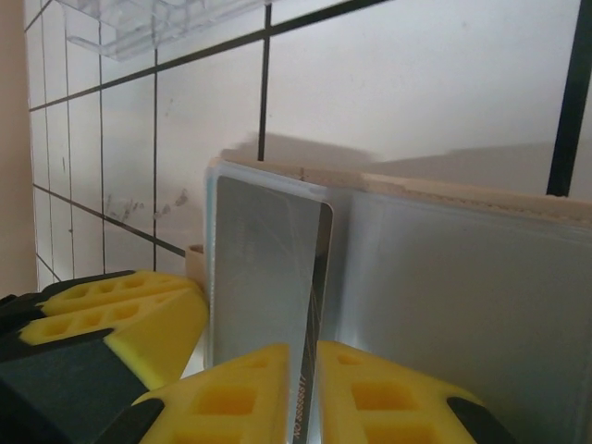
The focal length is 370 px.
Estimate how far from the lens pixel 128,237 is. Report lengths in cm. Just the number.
25.6
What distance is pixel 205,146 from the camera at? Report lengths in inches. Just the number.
6.8
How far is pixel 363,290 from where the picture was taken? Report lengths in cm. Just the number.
9.8
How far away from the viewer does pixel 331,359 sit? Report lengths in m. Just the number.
0.078
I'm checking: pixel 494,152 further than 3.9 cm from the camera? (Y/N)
Y
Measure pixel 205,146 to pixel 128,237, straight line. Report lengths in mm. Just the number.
120
